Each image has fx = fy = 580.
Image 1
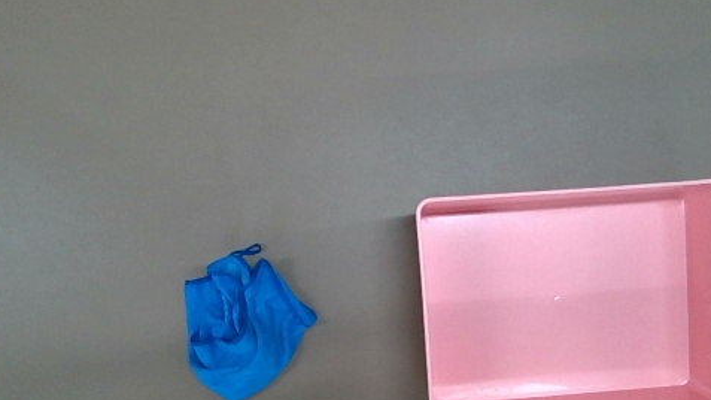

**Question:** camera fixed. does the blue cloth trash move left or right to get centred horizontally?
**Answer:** right

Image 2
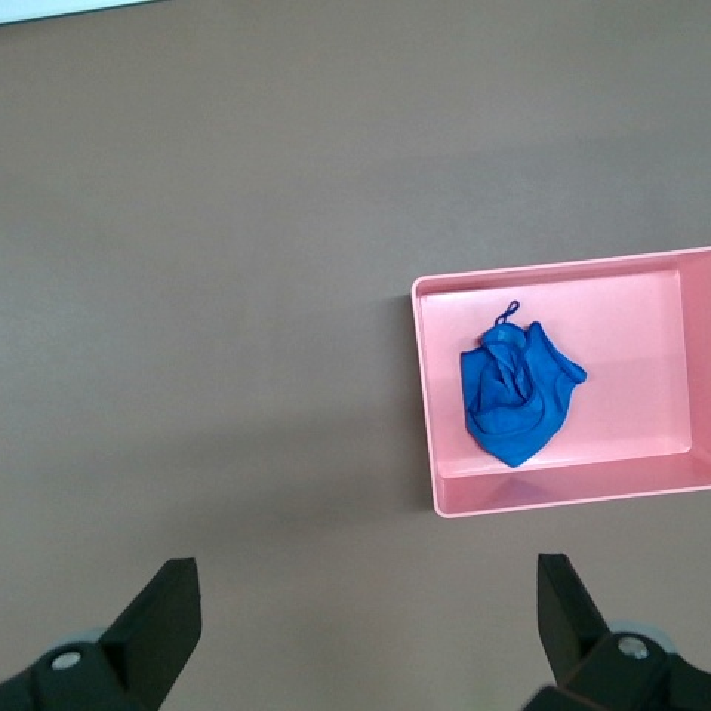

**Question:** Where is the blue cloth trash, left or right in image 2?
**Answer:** right

